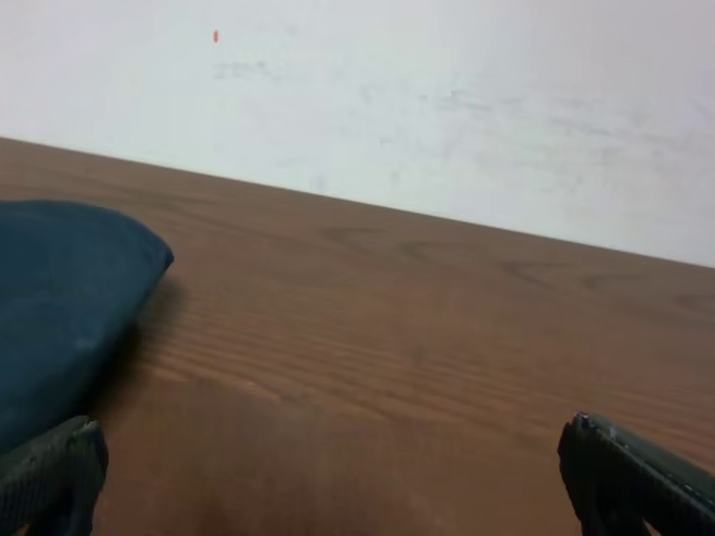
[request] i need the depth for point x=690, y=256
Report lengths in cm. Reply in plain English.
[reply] The range from the camera to point x=690, y=256 is 62.6 centimetres.
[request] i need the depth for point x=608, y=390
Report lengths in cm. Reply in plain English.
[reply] Point x=608, y=390 appears at a camera distance of 39.1 centimetres.
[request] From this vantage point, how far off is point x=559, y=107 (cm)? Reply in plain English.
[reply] The z-distance from the camera to point x=559, y=107 is 54.5 centimetres.
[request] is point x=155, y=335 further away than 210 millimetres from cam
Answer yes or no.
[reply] Yes.
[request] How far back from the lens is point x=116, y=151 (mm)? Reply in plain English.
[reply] In this image, the depth of point x=116, y=151 is roughly 609 millimetres.
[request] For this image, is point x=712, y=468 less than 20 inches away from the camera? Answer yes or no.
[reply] Yes.
